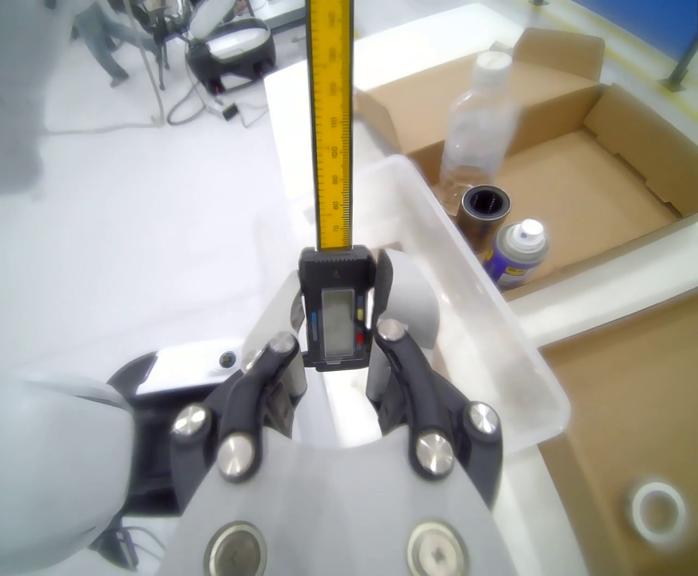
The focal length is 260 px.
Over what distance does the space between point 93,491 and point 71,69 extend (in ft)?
18.956

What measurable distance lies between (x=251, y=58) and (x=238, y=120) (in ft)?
2.067

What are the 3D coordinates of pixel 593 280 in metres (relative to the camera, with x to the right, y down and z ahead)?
(0.294, 0.000, 0.285)

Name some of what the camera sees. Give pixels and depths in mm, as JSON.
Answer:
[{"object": "caliper", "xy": [329, 137], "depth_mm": 93}, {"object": "bottle", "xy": [481, 126], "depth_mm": 246}]

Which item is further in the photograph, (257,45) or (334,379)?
(257,45)

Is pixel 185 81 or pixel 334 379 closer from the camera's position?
pixel 334 379

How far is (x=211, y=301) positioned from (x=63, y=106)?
13.026 ft

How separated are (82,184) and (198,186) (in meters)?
1.280

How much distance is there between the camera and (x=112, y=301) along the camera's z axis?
1449 mm

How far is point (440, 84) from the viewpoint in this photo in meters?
0.457

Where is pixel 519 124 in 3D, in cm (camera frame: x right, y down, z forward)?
(25.1, -21.8, 34.7)

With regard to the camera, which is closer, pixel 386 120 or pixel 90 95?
pixel 386 120

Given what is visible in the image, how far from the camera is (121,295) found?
1457mm

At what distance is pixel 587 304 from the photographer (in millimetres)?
277

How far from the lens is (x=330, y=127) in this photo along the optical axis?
0.301 feet

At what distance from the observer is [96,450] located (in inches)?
12.75

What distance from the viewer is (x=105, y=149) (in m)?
2.308

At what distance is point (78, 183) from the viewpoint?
2135 millimetres
